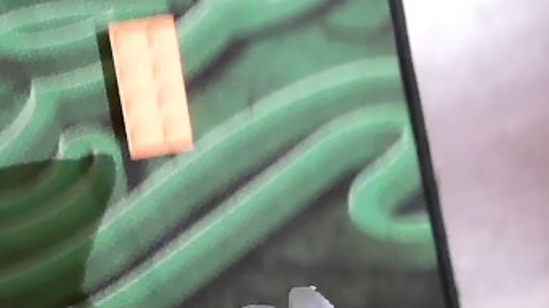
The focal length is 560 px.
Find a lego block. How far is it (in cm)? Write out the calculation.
Pixel: (153, 87)
Endpoints: (141, 20), (162, 155)
Size in the image = sqrt((162 - 141)^2 + (155 - 20)^2) = 137 px
Real size: about 3.6 cm
Depth = focal length * real size / size in the image = 560 * 3.6 / 137 = 14.7 cm
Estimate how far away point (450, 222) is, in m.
0.172
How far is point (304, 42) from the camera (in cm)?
15.5
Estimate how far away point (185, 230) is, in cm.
16.2
